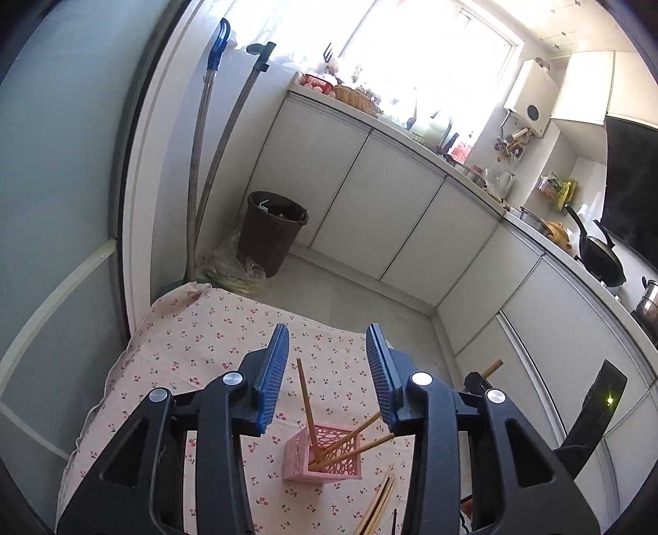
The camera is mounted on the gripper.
Input: Depth reading at the surface at [401, 348]? (in meters)
Output: 1.094 m
Input: Is the surface at [230, 358] more remote from the camera than the surface at [291, 259]?
Output: no
Input: Ranking the surface at [353, 63] and the surface at [260, 111] by distance from the camera, which comes out farther?
Output: the surface at [353, 63]
Input: which of the surface at [236, 195] and the surface at [449, 83] does the camera see from farther away
Output: the surface at [449, 83]
